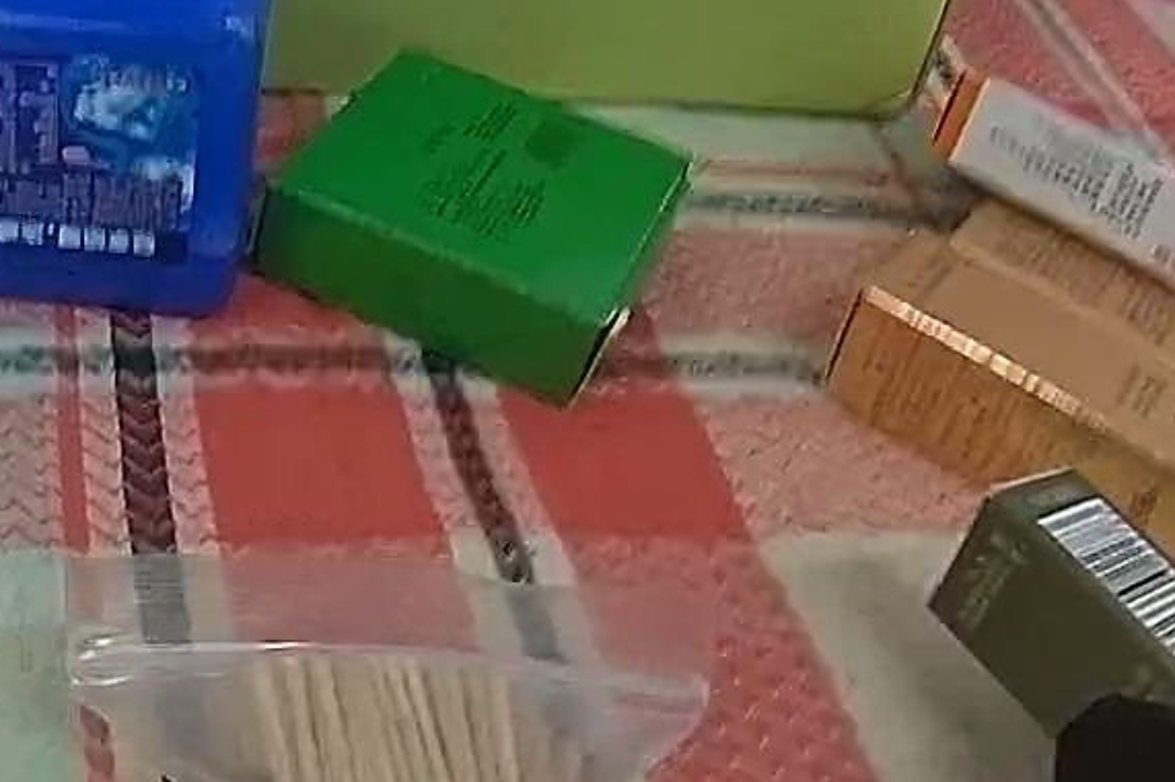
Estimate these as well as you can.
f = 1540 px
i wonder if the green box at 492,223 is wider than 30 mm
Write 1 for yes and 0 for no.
1

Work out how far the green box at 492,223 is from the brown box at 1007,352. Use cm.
9.1

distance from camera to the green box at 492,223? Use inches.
9.9

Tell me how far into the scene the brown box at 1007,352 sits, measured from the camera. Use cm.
24.8

